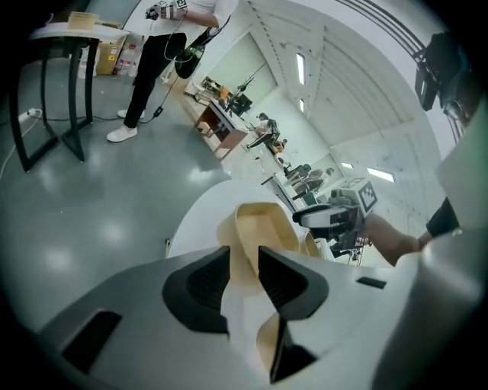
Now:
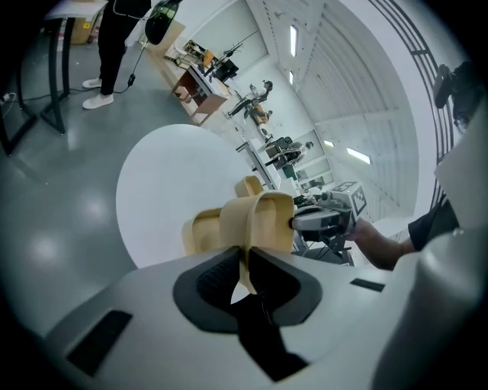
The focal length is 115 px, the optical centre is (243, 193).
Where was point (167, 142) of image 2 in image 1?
[213, 213]
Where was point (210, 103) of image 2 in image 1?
[232, 139]
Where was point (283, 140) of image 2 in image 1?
[301, 168]
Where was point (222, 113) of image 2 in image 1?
[241, 146]
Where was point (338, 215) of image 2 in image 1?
moved
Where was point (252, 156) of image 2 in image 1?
[276, 188]
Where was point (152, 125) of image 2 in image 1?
[176, 160]
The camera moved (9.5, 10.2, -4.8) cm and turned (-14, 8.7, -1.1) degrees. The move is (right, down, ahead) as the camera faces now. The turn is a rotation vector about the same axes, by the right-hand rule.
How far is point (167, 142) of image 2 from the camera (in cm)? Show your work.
Match in image 1: (213, 213)
Lens distortion: too large to triangulate
Depth ≈ 21.4 cm
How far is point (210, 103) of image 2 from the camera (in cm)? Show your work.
Match in image 1: (232, 139)
Lens distortion: too large to triangulate
Depth ≈ 120.4 cm
